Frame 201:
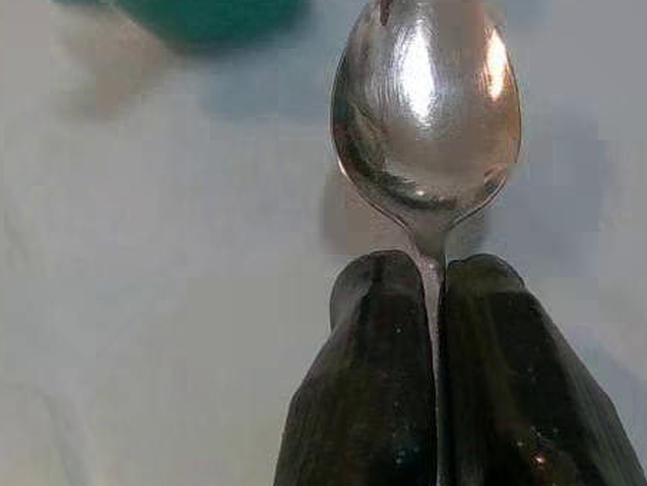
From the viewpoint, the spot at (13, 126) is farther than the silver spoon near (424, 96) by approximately 7.5 centimeters.
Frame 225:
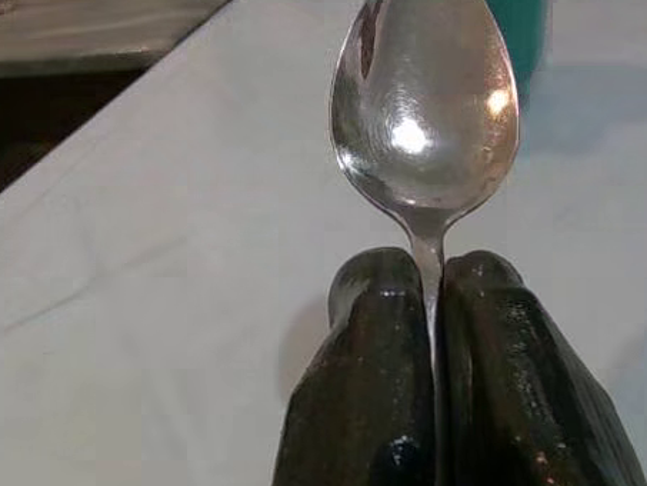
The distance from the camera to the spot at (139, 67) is 46.6 centimeters.
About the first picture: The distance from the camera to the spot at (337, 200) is 14.0 centimeters.
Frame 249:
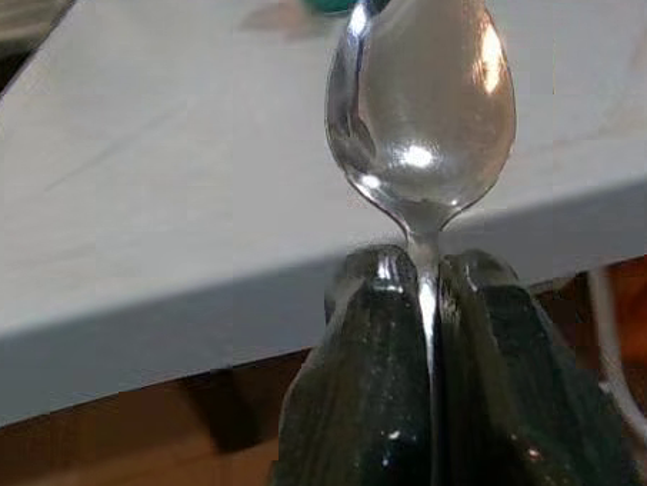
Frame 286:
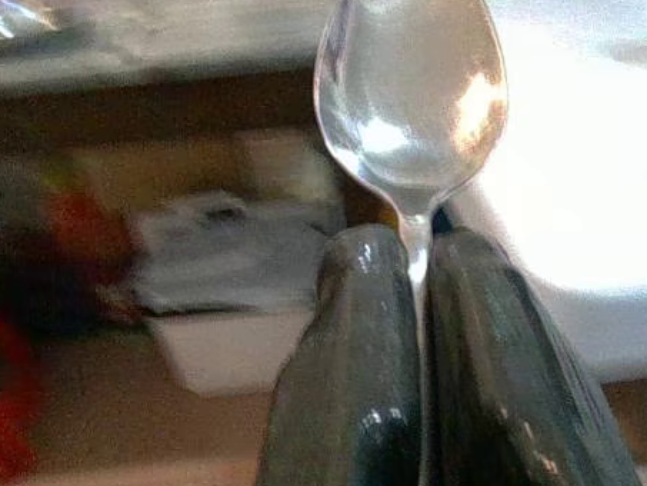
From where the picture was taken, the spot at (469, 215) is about 29.6 centimeters away.
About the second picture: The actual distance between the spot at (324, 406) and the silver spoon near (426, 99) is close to 7.5 centimeters.
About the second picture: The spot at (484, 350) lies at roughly 6.8 centimeters from the camera.
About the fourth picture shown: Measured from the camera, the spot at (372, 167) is 11.5 centimeters away.
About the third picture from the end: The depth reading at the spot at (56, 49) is 49.1 centimeters.
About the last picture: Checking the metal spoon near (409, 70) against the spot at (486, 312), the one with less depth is the spot at (486, 312).
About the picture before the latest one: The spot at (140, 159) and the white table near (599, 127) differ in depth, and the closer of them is the white table near (599, 127).
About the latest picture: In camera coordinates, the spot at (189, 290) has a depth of 101.9 centimeters.
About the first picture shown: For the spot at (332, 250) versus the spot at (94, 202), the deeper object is the spot at (94, 202).
